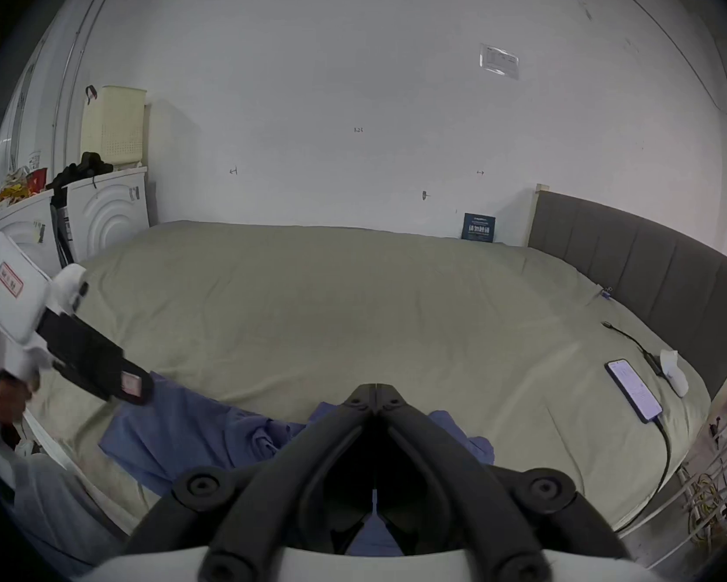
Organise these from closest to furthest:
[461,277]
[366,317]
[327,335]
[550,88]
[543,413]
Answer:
[543,413], [327,335], [366,317], [461,277], [550,88]

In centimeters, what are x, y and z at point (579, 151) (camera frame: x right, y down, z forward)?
(122.1, -77.8, 88.7)

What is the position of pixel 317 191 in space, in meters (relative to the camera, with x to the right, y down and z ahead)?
(-0.228, -0.473, 1.115)

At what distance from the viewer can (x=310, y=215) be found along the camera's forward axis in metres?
1.17

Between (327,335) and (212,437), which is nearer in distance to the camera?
(212,437)

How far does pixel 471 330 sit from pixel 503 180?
99.6 cm

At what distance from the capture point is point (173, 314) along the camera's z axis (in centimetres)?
40.4

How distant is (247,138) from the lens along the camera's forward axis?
1.00 metres

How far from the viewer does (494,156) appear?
0.98 metres

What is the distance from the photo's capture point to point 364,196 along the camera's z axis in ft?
3.66

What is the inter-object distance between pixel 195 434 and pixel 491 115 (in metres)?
1.45

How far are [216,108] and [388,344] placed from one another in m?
1.42

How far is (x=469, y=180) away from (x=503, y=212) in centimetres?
25.3

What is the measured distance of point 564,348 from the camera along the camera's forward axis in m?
0.37

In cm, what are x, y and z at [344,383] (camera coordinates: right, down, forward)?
(-2.6, 12.3, 31.7)

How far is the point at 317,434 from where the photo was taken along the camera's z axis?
0.236 ft

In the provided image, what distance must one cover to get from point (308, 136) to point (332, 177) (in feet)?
0.76

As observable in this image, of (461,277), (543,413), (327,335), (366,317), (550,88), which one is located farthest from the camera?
(550,88)

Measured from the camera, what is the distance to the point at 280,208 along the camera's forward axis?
1158 mm

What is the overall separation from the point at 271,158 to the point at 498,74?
122.3cm

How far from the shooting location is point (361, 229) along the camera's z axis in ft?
3.69

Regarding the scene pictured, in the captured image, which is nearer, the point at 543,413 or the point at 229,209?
the point at 543,413
